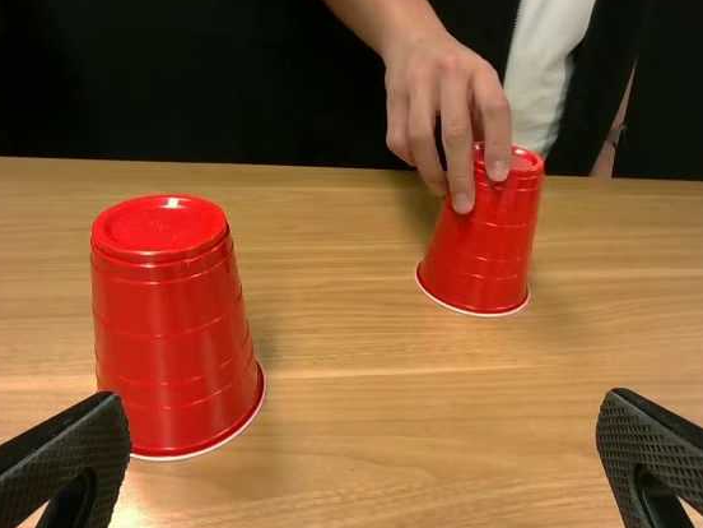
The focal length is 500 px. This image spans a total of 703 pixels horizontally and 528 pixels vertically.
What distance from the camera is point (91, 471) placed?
7.1cm

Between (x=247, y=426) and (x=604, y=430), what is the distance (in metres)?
0.230

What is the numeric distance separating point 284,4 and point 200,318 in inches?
20.87

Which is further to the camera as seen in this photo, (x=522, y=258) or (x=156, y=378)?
(x=522, y=258)

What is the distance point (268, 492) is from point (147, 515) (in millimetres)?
55

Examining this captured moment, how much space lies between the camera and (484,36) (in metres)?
0.605

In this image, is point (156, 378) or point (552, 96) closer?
point (156, 378)

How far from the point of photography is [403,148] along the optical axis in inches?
14.34

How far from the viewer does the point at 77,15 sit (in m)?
0.598

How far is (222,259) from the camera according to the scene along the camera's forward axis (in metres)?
0.245

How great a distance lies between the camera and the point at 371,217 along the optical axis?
50.6 centimetres

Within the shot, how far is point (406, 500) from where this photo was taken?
24.9 cm

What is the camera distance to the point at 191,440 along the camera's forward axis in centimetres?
25.9

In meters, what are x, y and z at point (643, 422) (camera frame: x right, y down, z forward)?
(0.042, 0.023, 0.071)

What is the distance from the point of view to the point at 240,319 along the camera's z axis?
268mm

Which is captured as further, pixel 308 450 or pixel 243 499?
pixel 308 450

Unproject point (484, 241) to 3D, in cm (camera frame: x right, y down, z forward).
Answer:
(9.8, -1.6, 36.4)

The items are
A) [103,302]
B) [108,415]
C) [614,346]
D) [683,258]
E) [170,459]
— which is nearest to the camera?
[108,415]

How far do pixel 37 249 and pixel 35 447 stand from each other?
1.320ft

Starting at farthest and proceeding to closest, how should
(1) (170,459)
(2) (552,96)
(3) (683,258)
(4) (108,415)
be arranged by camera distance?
(2) (552,96) > (3) (683,258) > (1) (170,459) > (4) (108,415)

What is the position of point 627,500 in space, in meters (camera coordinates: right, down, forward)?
(0.041, 0.035, 0.074)

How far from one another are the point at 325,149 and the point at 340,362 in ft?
1.518

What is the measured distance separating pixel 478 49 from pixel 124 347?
1.820 ft
